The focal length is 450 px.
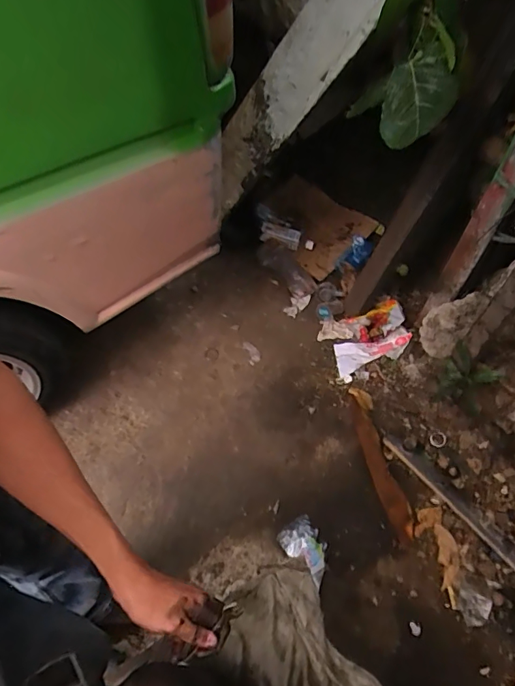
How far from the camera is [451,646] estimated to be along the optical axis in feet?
3.392

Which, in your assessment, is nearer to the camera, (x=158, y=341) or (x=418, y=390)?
(x=418, y=390)

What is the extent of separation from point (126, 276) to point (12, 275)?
0.272 metres

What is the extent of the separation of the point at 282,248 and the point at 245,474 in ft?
2.587

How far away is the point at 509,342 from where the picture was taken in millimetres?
1172

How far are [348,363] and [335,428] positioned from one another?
22.9 centimetres

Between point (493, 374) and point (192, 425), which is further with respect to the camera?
point (192, 425)

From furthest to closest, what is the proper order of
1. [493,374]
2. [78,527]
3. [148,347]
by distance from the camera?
1. [148,347]
2. [493,374]
3. [78,527]

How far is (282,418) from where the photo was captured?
4.376 ft

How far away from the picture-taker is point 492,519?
1105mm

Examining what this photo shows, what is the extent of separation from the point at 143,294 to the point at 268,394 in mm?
469

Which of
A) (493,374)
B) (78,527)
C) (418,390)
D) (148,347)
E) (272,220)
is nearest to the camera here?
(78,527)

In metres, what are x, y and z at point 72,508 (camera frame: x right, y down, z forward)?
(-0.178, 0.159, 0.431)

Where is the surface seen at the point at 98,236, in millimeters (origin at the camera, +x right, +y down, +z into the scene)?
(-357, -237, 1022)

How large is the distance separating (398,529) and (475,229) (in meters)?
0.789

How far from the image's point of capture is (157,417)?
1332 mm

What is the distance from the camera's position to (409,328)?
4.703 ft

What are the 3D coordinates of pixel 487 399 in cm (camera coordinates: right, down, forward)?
(58.4, 14.4, 115.1)

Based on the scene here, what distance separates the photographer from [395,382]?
1352mm

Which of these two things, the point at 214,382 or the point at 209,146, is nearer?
the point at 209,146

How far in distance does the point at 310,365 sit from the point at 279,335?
0.159 metres

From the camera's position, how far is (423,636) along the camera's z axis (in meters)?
1.058

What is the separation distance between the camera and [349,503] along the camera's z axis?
119.9 centimetres
